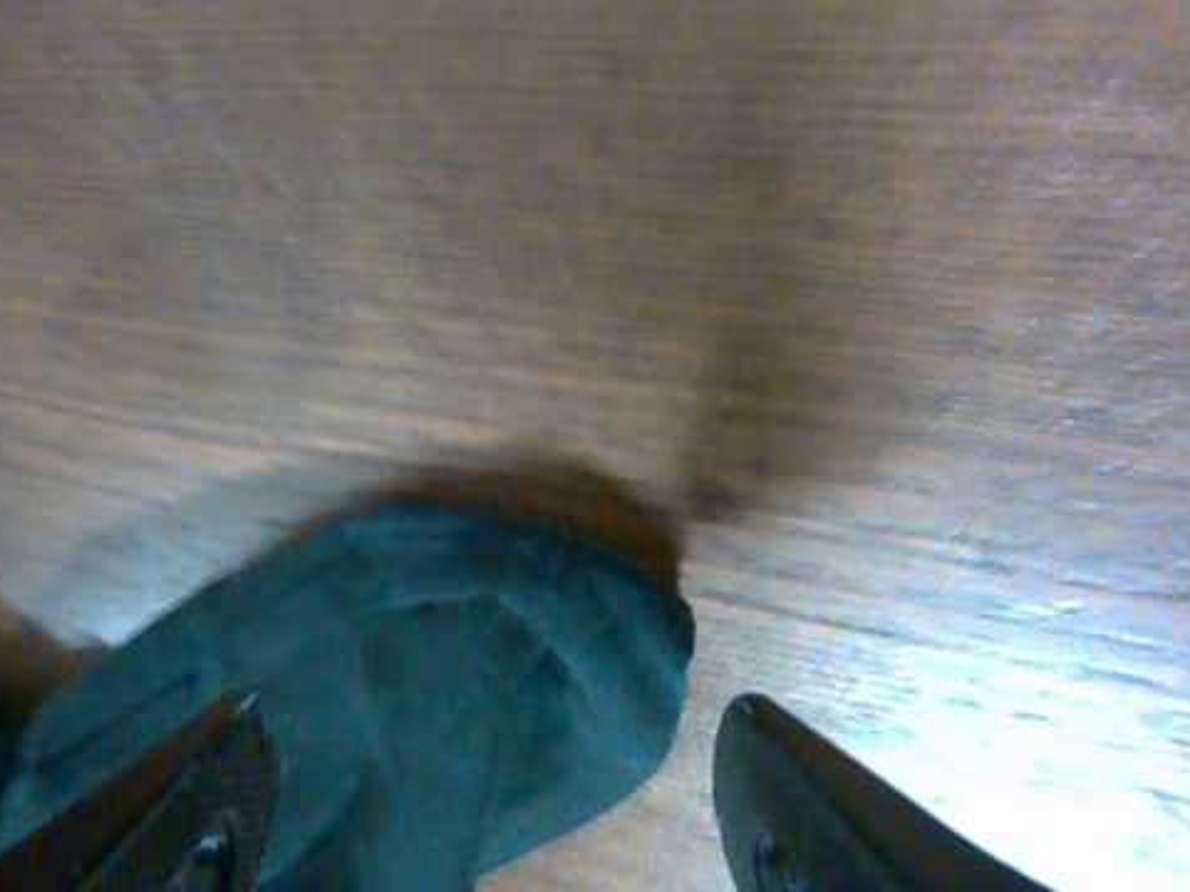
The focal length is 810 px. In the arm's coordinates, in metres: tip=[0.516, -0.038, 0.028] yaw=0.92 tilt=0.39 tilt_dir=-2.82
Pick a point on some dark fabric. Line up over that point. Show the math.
Dark fabric: pixel (457, 647)
Where the gripper would land: (552, 636)
Gap right in the picture ~ -0.016 m
Gap up in the picture ~ -0.007 m
Picture right, in the arm's axes = (cos(yaw), sin(yaw)) = (cos(0.92), sin(0.92)) = (0.606, 0.796)
Picture up, in the arm's axes = (-sin(yaw), cos(yaw)) = (-0.796, 0.606)
Move = gap right * picture right + gap up * picture up = -0.016 * (0.606, 0.796) + (-0.007) * (-0.796, 0.606) = (-0.004, -0.017) m
New position = tip + move = (0.516, -0.038) + (-0.004, -0.017) = (0.512, -0.055) m
Distance to move = sqrt((-0.004)**2 + (-0.017)**2) = 0.017 m
Lined up to begin with (within 0.02 m)? 0.017 < 0.02, so yes
